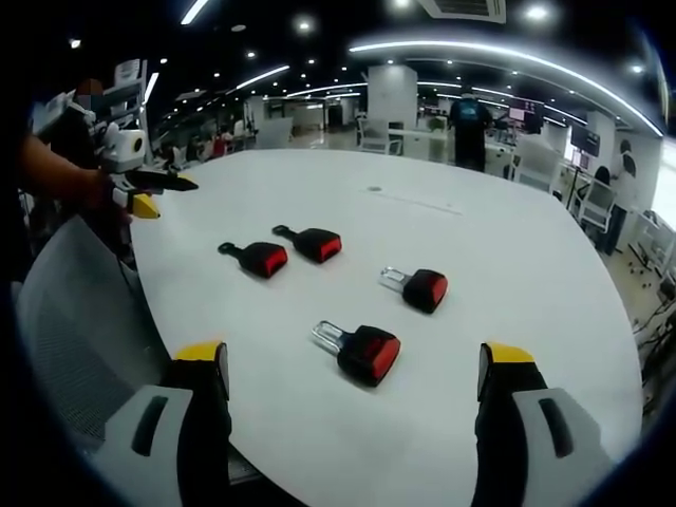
[INFO] point (260, 144) distance to camera: 5.4 ft
[INFO] estimated depth of point (350, 423): 0.5 ft
[INFO] distance camera to point (205, 86): 12.8 ft
[INFO] point (274, 142) distance from viewpoint: 5.2 ft
[INFO] point (313, 134) depth from viewpoint: 17.5 ft
[INFO] point (275, 209) z-depth: 1.8 ft
[INFO] point (373, 413) depth (from camera): 0.5 ft
